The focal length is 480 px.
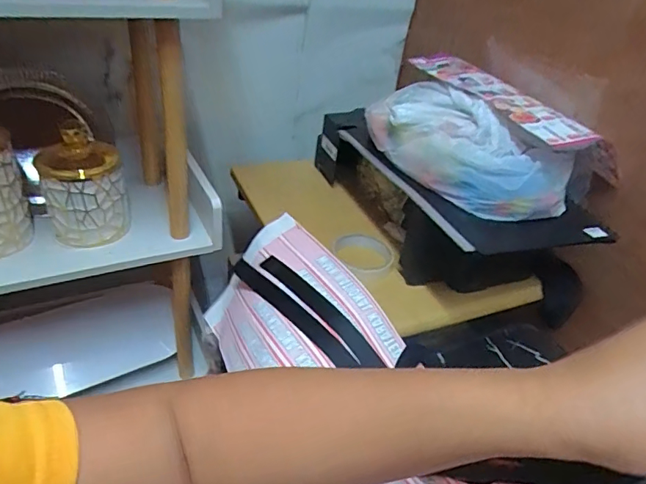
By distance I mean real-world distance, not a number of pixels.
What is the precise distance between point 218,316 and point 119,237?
0.608ft

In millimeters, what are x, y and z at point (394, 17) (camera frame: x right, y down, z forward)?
(165, -516, 1099)

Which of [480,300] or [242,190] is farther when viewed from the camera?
[242,190]

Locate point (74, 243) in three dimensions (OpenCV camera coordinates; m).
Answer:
(-0.343, 0.003, 0.659)

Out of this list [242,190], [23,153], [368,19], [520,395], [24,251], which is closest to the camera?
[520,395]

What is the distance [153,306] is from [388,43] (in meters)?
0.786

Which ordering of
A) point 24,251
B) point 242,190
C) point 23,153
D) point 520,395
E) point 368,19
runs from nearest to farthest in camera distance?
point 520,395 → point 24,251 → point 23,153 → point 242,190 → point 368,19

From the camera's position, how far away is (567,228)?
633 millimetres

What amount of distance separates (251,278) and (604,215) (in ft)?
1.752

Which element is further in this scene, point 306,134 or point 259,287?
point 306,134

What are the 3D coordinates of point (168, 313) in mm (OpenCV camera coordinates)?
(-295, 137, 912)

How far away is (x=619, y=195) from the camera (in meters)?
0.702

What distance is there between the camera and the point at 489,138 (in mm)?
620

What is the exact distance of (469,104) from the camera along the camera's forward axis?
65.2cm

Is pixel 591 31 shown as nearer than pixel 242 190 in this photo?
Yes

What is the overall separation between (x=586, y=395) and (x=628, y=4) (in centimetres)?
66.2

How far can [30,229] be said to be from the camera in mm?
660

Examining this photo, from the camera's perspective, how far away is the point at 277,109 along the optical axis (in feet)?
3.599

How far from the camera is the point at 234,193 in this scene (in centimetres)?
95.2

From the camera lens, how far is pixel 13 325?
828mm

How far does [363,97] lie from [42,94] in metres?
0.684

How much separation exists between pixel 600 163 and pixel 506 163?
0.189m

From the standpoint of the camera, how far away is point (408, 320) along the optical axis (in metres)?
0.632
